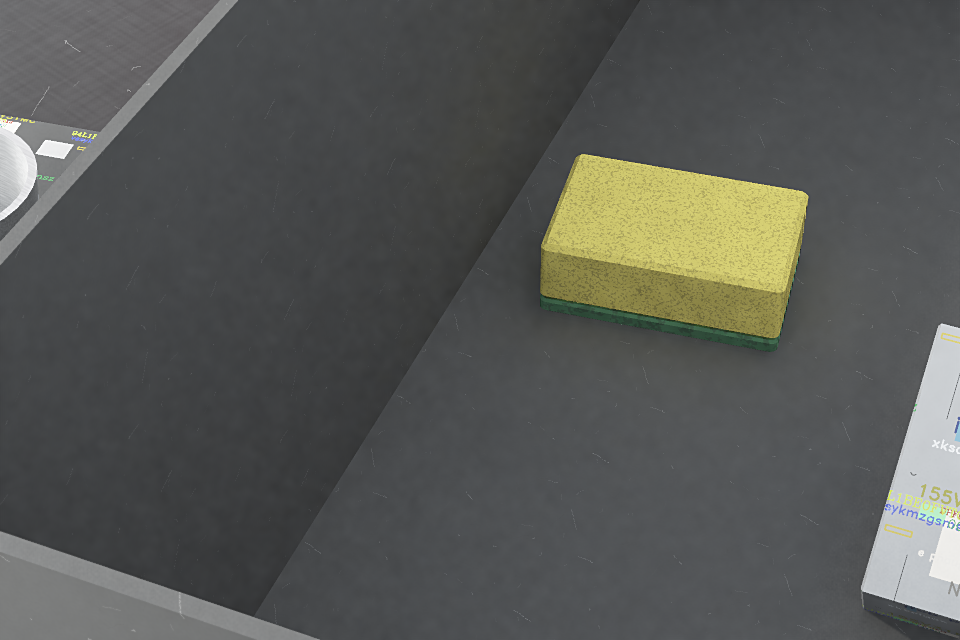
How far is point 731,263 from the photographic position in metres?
0.70

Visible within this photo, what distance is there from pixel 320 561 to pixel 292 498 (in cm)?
2.6

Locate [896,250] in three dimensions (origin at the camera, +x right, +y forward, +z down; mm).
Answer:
(163, 752, -27)

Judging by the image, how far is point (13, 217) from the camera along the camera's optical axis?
636 millimetres

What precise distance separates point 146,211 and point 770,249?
0.29 meters

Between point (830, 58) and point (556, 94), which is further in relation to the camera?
point (830, 58)

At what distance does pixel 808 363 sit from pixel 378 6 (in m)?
0.22

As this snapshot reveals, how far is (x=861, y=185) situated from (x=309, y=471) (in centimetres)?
27.8

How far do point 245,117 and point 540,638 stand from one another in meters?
0.20

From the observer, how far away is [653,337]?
2.350ft

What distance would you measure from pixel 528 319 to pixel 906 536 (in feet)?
0.61

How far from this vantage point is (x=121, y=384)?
19.26 inches

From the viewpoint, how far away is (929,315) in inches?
28.53

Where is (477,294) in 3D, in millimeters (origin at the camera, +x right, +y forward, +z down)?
(-1, 734, -10)

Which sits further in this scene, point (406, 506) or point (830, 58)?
point (830, 58)

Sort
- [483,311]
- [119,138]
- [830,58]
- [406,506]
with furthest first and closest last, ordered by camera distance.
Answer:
[830,58]
[483,311]
[406,506]
[119,138]

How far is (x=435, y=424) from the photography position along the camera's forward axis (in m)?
0.68

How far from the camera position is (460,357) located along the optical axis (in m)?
0.71

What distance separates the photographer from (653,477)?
66.5 centimetres

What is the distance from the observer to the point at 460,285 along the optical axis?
0.74m

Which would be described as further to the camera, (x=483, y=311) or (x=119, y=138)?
(x=483, y=311)

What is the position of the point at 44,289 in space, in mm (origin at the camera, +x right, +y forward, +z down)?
(-100, 440, -7)

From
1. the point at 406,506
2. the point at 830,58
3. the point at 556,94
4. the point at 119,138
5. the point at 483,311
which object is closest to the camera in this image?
the point at 119,138
